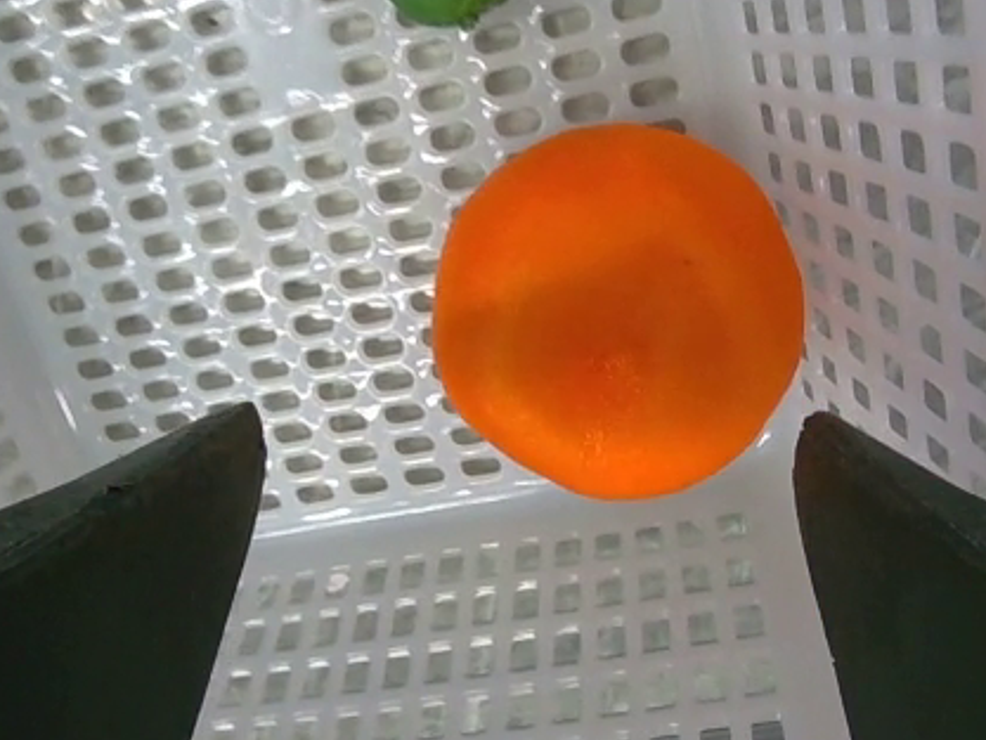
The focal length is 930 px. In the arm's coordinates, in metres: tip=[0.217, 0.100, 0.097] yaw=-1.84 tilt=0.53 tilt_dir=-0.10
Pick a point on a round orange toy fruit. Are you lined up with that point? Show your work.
Round orange toy fruit: at (618, 317)
Where the gripper would land: (539, 380)
Offset right in the image: about 0.013 m
Offset up in the image: about 0.012 m
Image right, in the arm's axes = (cos(yaw), sin(yaw)) = (cos(-1.84), sin(-1.84)) = (-0.266, -0.964)
Image up, in the arm's axes = (-sin(yaw), cos(yaw)) = (0.964, -0.266)
Move = offset right * image right + offset up * image up = 0.013 * (-0.266, -0.964) + 0.012 * (0.964, -0.266) = (0.008, -0.016) m
Target = tip + move = (0.217, 0.100) + (0.008, -0.016) = (0.225, 0.084) m
Distance to move = sqrt(0.008^2 + (-0.016)^2) = 0.018 m
Lined up (within 0.02 m)? 0.018 < 0.02, so yes
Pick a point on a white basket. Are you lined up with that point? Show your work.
White basket: at (128, 164)
Where the gripper would land: (539, 380)
Offset right in the image: about -0.108 m
Offset up in the image: about 0.027 m
Image right, in the arm's axes = (cos(yaw), sin(yaw)) = (cos(-1.84), sin(-1.84)) = (-0.266, -0.964)
Image up, in the arm's axes = (-sin(yaw), cos(yaw)) = (0.964, -0.266)
Move = offset right * image right + offset up * image up = -0.108 * (-0.266, -0.964) + 0.027 * (0.964, -0.266) = (0.055, 0.097) m
Target = tip + move = (0.217, 0.100) + (0.055, 0.097) = (0.272, 0.197) m
Distance to move = sqrt(0.055^2 + 0.097^2) = 0.112 m
Lined up (within 0.02 m)? 0.112 >= 0.02, so no
